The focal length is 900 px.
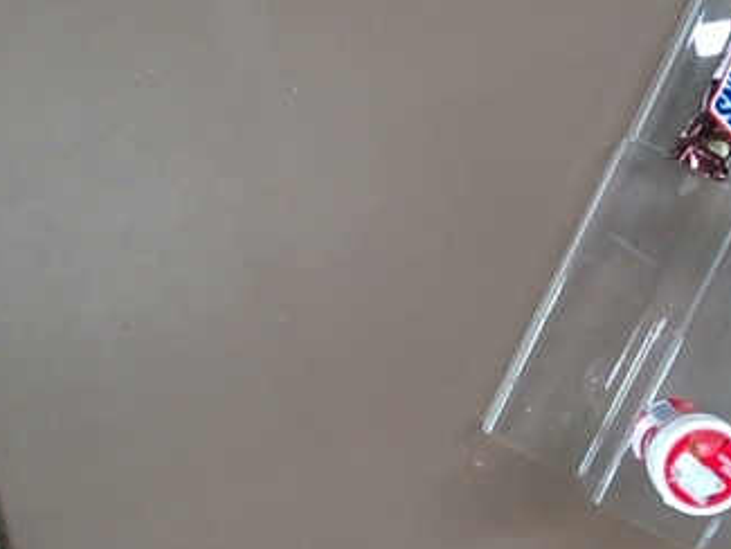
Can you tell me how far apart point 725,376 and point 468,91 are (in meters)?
0.256

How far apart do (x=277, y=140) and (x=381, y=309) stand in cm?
13.0

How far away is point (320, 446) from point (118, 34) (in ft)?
0.976

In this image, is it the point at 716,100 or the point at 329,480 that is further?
the point at 329,480

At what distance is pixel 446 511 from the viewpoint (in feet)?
2.005

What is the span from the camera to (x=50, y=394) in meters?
0.638

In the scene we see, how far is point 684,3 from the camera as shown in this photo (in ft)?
1.905

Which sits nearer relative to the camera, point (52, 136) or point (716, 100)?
point (716, 100)

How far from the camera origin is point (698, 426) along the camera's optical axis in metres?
0.396

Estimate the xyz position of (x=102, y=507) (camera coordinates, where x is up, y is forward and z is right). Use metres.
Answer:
(-0.163, 0.639, -0.181)

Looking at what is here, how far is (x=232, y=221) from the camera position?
62.0 cm

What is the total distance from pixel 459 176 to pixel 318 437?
7.99 inches

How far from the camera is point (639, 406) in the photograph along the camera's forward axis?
572 mm

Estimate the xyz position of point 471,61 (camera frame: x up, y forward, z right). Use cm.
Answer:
(13.9, 59.8, 7.0)

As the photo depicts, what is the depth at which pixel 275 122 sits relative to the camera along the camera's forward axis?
614 mm

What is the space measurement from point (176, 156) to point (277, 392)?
0.555 feet

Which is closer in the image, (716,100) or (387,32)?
(716,100)

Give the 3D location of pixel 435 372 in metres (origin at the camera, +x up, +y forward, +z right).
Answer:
(-0.067, 0.609, 0.048)

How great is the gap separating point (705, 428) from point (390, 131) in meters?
0.302

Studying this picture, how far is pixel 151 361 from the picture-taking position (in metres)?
0.630

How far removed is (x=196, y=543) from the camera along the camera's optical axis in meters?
0.633
